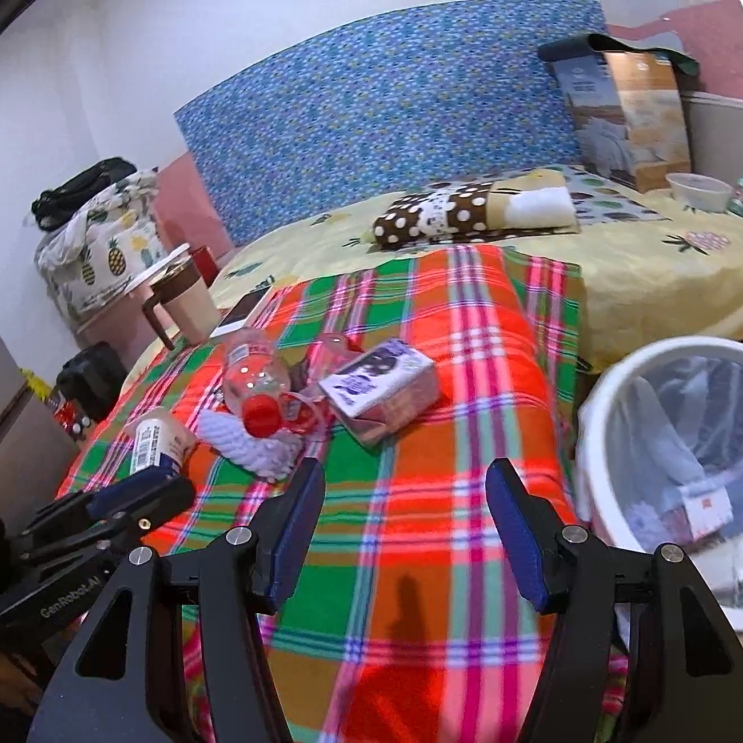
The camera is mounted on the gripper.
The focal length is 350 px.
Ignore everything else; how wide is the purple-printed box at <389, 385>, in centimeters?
7.4 centimeters
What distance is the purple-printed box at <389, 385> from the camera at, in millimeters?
235 millimeters
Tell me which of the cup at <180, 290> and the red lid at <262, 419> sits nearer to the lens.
the red lid
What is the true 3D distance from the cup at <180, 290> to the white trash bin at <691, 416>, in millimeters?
671 millimeters
